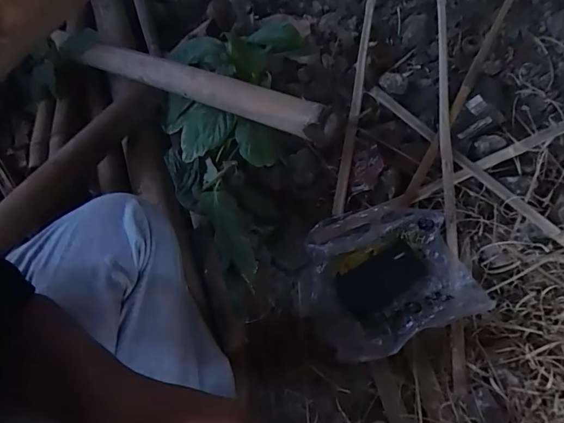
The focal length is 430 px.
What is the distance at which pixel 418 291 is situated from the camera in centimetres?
76.3

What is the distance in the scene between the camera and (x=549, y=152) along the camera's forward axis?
3.056 feet

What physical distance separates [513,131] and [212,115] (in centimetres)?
67.9

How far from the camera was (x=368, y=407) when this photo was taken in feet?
2.236

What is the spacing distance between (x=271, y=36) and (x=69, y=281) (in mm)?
472

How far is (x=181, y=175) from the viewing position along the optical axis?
2.402ft

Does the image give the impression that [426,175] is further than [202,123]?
Yes

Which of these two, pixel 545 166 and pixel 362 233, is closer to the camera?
pixel 362 233

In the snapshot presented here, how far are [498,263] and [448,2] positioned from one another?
28.22 inches

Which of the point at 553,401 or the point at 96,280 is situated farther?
the point at 553,401

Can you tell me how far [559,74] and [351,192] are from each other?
629mm

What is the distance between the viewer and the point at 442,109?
0.967 m

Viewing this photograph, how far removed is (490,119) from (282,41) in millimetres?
528

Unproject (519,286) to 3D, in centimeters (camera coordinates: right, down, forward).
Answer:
(43.9, 13.9, 79.5)

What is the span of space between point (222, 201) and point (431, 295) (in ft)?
1.297

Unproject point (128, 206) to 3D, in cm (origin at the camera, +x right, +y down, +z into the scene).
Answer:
(-20.2, -0.6, 56.5)

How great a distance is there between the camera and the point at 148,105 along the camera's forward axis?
83.4cm

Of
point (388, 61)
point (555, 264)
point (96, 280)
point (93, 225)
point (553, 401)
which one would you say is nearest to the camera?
point (96, 280)

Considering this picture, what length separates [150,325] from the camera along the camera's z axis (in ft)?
1.678

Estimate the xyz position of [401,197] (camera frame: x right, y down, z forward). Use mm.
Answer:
(239, -28, 861)

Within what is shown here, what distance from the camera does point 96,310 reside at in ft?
1.565

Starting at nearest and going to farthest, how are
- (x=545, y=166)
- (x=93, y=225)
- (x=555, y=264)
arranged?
(x=93, y=225)
(x=555, y=264)
(x=545, y=166)

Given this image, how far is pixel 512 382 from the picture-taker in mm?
692
